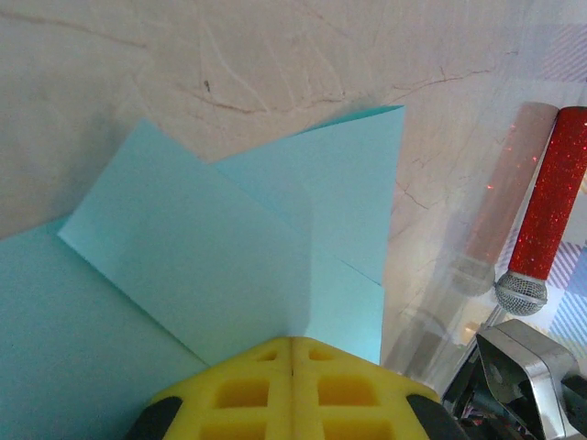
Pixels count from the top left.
> Which is nearer to the fingertips of the gripper, the red glittery cylinder located at (x=563, y=167) or the paper located at (x=86, y=357)?
The paper
